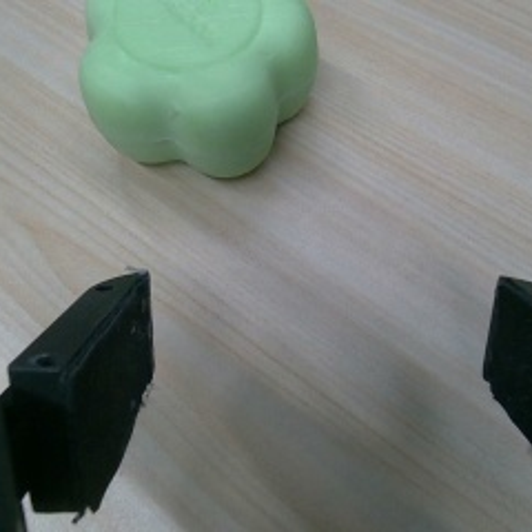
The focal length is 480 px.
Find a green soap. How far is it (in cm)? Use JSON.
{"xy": [198, 67], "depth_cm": 11.7}
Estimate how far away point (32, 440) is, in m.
0.06
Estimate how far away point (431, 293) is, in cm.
13.3
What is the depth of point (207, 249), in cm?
13.8
